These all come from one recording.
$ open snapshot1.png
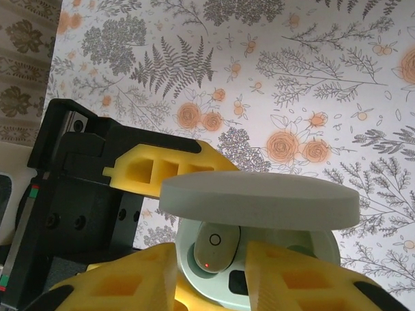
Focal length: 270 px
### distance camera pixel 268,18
about 354 millimetres

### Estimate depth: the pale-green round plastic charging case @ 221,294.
about 95 millimetres

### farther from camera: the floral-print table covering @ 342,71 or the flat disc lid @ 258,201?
the floral-print table covering

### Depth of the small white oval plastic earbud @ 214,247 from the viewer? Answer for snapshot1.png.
about 93 millimetres

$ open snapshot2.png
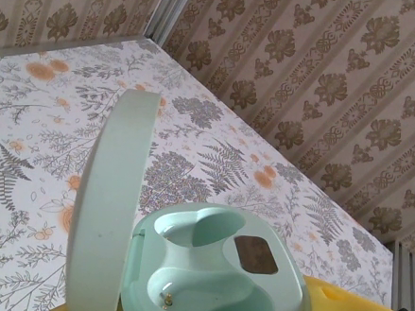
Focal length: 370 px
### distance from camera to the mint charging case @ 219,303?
about 76 millimetres

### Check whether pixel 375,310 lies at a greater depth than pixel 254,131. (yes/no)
no

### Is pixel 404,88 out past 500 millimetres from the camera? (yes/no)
yes

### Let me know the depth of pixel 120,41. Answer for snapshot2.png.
about 750 millimetres

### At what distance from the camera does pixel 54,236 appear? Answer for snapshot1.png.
about 109 millimetres

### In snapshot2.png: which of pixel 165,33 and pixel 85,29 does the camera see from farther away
pixel 165,33

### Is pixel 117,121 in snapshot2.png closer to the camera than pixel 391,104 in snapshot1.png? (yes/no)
yes

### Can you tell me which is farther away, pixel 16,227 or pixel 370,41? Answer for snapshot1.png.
pixel 370,41

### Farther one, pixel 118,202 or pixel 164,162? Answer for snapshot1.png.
pixel 118,202

